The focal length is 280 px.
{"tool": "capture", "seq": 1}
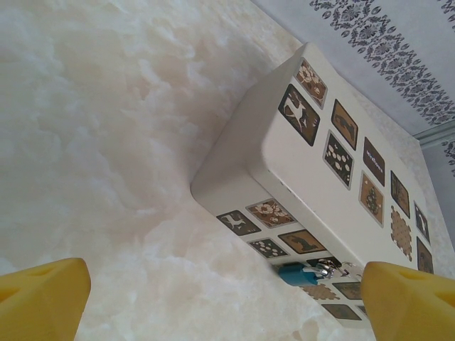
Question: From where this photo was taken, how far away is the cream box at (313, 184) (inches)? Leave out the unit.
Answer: 7.4

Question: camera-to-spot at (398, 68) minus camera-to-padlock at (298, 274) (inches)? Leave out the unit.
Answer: 13.7

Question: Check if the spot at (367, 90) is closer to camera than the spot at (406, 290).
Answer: No

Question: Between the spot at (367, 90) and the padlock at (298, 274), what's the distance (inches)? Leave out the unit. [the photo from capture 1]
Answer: 22.0

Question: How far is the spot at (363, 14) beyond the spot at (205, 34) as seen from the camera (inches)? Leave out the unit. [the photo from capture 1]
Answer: 6.4

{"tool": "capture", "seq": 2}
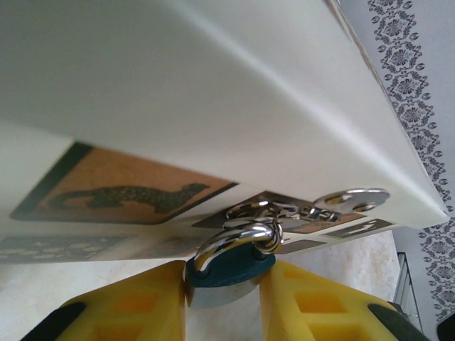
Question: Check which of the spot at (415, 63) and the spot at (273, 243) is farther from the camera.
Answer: spot at (415, 63)

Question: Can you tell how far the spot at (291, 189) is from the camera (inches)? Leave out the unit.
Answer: 2.7

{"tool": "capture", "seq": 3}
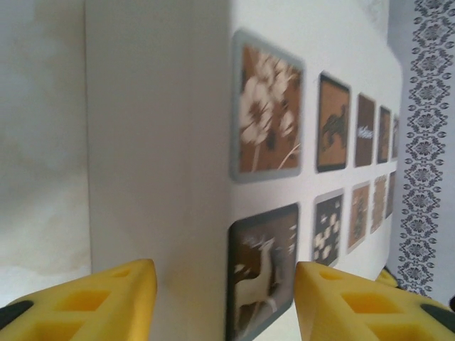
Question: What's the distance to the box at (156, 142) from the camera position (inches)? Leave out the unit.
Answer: 3.6

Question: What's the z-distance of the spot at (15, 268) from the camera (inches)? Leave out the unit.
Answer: 4.2

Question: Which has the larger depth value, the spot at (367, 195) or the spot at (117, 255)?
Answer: spot at (367, 195)

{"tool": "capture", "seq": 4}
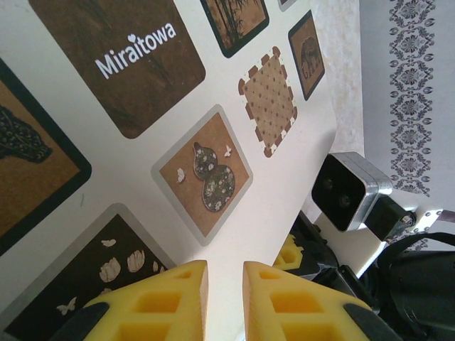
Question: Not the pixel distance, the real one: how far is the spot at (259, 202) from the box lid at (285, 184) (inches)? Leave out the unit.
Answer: 0.9

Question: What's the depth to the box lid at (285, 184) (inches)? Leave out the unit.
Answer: 5.8

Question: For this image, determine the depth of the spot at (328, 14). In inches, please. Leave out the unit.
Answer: 15.5

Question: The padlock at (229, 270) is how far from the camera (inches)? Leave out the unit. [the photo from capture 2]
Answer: 3.1

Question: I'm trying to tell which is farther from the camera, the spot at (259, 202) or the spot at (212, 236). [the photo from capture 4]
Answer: spot at (259, 202)

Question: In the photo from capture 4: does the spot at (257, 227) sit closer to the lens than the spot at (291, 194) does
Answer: Yes

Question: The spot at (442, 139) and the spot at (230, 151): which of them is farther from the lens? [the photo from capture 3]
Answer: spot at (442, 139)

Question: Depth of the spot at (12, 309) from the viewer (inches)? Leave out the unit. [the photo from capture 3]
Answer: 2.4

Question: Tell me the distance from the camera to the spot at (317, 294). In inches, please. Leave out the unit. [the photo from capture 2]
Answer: 2.8

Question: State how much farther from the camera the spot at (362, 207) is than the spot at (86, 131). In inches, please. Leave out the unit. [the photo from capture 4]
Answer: 4.0

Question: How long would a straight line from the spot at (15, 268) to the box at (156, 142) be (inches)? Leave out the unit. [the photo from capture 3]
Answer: 3.0

